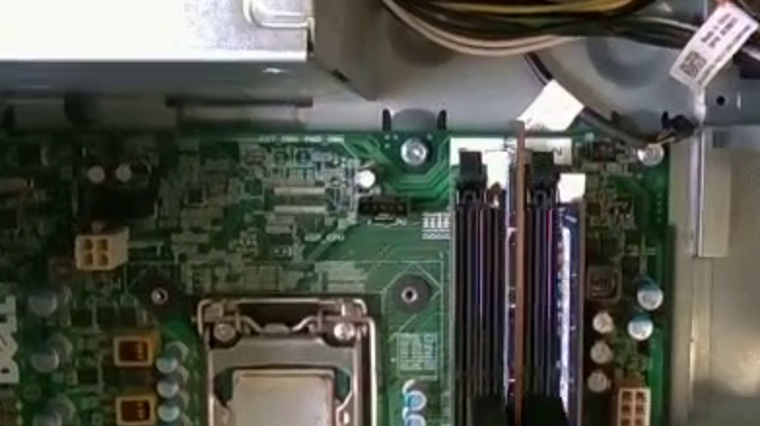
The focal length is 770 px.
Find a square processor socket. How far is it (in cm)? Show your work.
Pixel: (282, 411)
Opposite edges: (231, 424), (334, 421)
Apparent size = sqrt((334 - 231)^2 + (424 - 421)^2) = 103 px
Actual size ≈ 3.1 cm
Depth = focal length * actual size / apparent size = 770 * 3.1 / 103 = 23.2 cm
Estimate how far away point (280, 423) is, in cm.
23.1
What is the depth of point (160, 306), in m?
0.231
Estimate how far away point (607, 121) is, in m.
0.233
